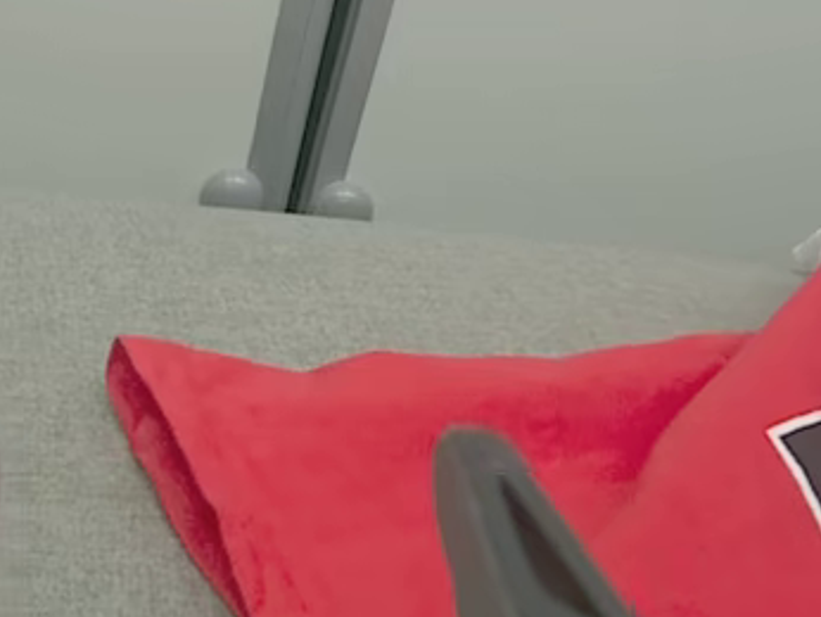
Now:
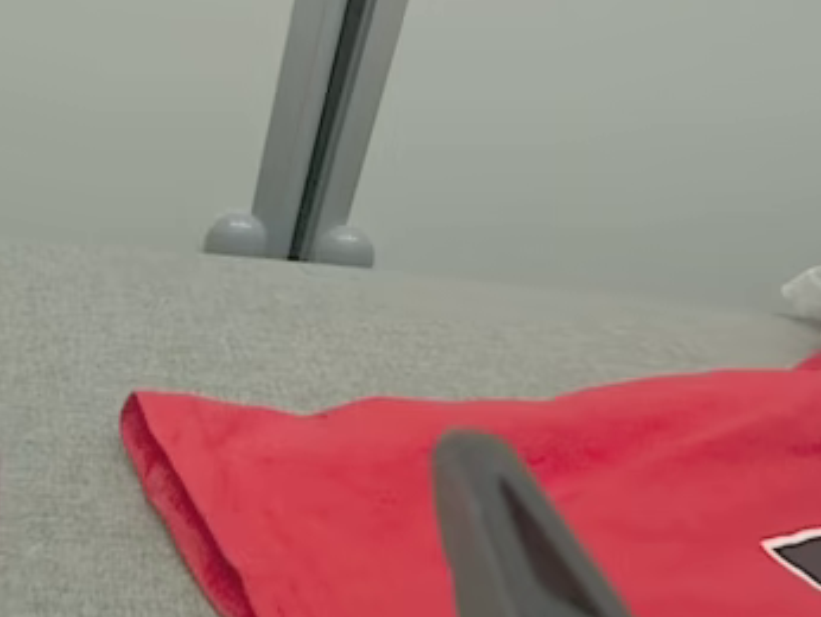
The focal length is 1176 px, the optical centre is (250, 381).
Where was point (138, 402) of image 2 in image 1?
[125, 349]
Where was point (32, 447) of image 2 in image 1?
[16, 403]
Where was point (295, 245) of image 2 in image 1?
[292, 198]
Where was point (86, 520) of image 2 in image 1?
[71, 480]
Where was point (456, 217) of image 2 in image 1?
[457, 171]
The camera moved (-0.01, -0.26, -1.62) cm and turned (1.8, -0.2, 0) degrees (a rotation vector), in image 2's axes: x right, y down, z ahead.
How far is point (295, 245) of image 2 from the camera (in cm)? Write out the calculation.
Match in image 1: (292, 198)
Lens distortion: small
With the camera's turn undone = (292, 198) rotated by (-1.8, 0.2, 0) degrees = (296, 236)
Shift in y = 236 - 245 = -9 px, too small to triangulate
Estimated depth ≈ 78.5 cm
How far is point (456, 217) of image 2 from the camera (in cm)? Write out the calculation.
Match in image 1: (457, 171)
Lens distortion: small
With the camera's turn undone = (457, 171) rotated by (-1.8, 0.2, 0) degrees = (460, 209)
Shift in y = 209 - 217 = -8 px, too small to triangulate
Estimated depth ≈ 77.7 cm
